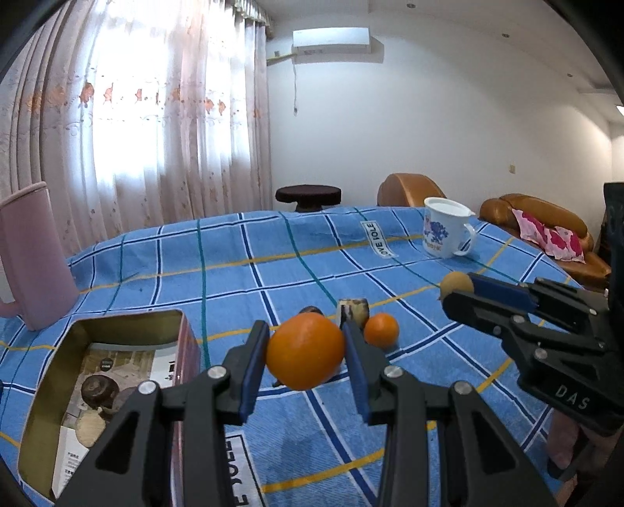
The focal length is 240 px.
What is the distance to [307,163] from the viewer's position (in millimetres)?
2378

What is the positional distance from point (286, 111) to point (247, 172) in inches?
34.98

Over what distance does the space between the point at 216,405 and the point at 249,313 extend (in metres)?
0.205

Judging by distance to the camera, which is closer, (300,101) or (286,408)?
(286,408)

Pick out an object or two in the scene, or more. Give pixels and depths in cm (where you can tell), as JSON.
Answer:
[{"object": "open tin", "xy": [183, 331], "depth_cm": 17.5}, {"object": "blue checked tablecloth", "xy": [234, 265], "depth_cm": 36.4}, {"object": "dark round fruit", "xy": [310, 310]}]

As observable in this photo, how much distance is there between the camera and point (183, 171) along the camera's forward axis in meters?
1.180

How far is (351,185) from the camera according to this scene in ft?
7.875

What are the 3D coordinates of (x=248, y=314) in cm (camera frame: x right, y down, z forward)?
(-6.5, 5.5, 26.4)

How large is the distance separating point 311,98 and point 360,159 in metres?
0.853

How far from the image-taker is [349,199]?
2465mm

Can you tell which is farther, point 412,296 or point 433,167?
point 433,167

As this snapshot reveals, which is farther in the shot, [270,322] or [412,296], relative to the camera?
[412,296]

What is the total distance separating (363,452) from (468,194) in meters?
2.871

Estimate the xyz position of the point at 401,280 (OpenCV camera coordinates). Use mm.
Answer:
(139, 20, 326)

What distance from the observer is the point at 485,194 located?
2.094 metres

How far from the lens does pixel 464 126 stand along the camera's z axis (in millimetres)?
1845

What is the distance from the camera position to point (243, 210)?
204.4 cm

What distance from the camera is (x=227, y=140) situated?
65.32 inches
